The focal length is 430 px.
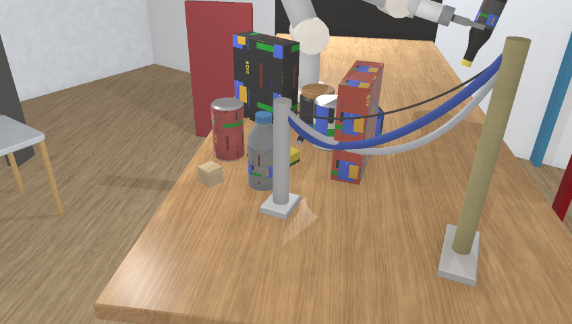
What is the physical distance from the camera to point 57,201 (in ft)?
7.175

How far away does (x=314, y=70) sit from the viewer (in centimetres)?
121.0

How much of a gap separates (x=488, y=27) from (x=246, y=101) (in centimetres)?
72.3

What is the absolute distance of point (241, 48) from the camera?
1.044 metres

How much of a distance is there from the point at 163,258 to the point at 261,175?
0.239m

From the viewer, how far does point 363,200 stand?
0.799 meters

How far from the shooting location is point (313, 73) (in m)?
1.212

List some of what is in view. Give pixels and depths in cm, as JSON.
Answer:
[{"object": "box", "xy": [356, 103], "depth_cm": 77.3}, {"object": "can", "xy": [228, 129], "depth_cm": 87.9}, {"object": "bottle", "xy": [481, 36], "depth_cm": 124.1}]

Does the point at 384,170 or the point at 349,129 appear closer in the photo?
the point at 349,129

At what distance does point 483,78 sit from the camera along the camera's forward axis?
21.18 inches

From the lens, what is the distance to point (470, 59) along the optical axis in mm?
1284

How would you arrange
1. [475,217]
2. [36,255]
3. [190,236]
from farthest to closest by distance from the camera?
[36,255] → [190,236] → [475,217]

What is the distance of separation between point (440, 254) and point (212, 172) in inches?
16.65

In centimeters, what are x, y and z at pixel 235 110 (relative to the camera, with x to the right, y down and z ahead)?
(-10.2, -10.3, 86.5)

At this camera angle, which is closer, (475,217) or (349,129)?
(475,217)

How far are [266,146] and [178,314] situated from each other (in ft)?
1.076

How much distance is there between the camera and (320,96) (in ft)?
3.150

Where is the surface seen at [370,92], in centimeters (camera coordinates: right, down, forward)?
(14.8, -12.2, 75.7)
